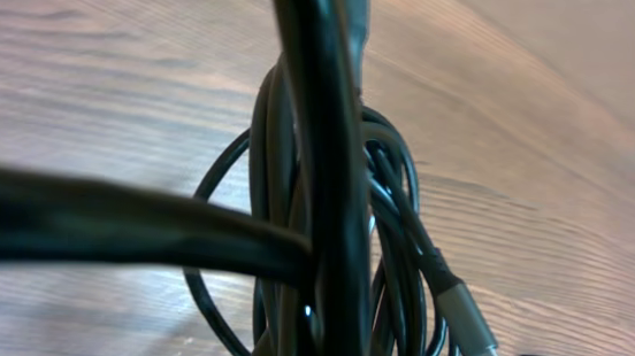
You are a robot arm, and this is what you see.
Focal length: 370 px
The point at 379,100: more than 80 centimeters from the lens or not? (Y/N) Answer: N.
